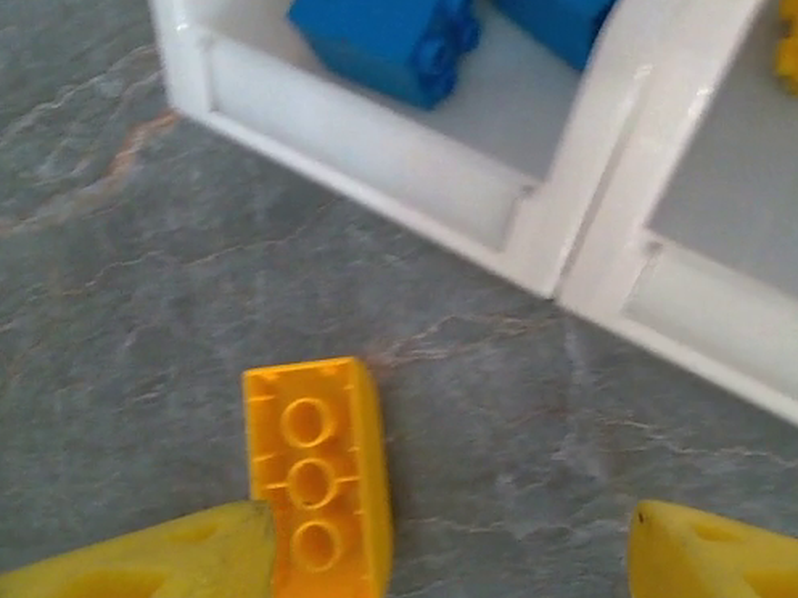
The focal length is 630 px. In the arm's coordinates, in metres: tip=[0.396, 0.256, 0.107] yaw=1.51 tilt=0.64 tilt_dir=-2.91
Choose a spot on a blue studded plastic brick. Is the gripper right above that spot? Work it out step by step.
Blue studded plastic brick: pixel (382, 7)
Going straight down, the gripper lands at: (516, 466)
Error right in the picture ≈ -0.029 m
Error up in the picture ≈ 0.121 m
Picture right, in the arm's axes = (cos(yaw), sin(yaw)) = (cos(1.51), sin(1.51)) = (0.061, 0.998)
Picture up, in the arm's axes = (-sin(yaw), cos(yaw)) = (-0.998, 0.061)
Move = error right × picture right + error up × picture up = -0.029 × (0.061, 0.998) + 0.121 × (-0.998, 0.061) = (-0.123, -0.022) m
Goal = tip + move = (0.396, 0.256) + (-0.123, -0.022) = (0.273, 0.234) m
Length of the move = √((-0.123)² + (-0.022)²) = 0.125 m
Lined up (within 0.02 m)? 0.125 ≥ 0.02, so no
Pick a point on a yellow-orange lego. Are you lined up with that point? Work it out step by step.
Yellow-orange lego: pixel (312, 412)
Going straight down, the gripper lands at: (516, 466)
Error right in the picture ≈ -0.052 m
Error up in the picture ≈ 0.015 m
Picture right, in the arm's axes = (cos(yaw), sin(yaw)) = (cos(1.51), sin(1.51)) = (0.061, 0.998)
Picture up, in the arm's axes = (-sin(yaw), cos(yaw)) = (-0.998, 0.061)
Move = error right × picture right + error up × picture up = -0.052 × (0.061, 0.998) + 0.015 × (-0.998, 0.061) = (-0.018, -0.051) m
Goal = tip + move = (0.396, 0.256) + (-0.018, -0.051) = (0.378, 0.205) m
Length of the move = √((-0.018)² + (-0.051)²) = 0.054 m
Lined up (within 0.02 m)? 0.054 ≥ 0.02, so no
